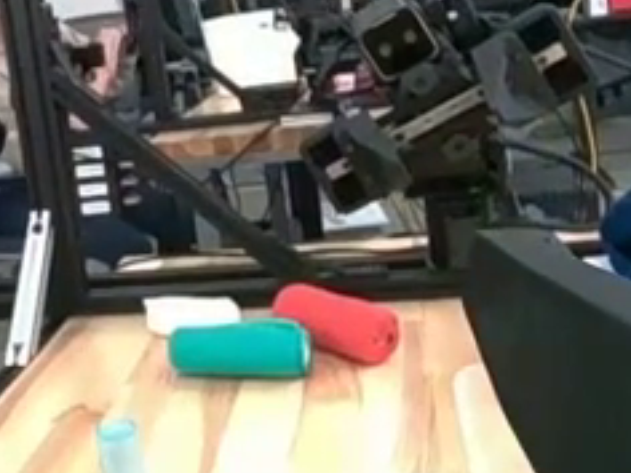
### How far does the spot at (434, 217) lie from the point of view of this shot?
0.788m

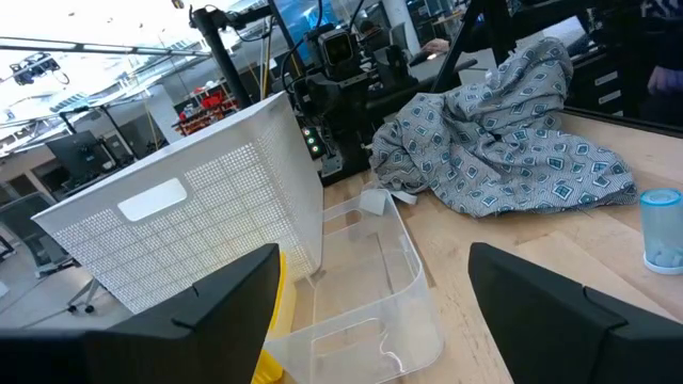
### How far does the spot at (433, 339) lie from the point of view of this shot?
0.263m

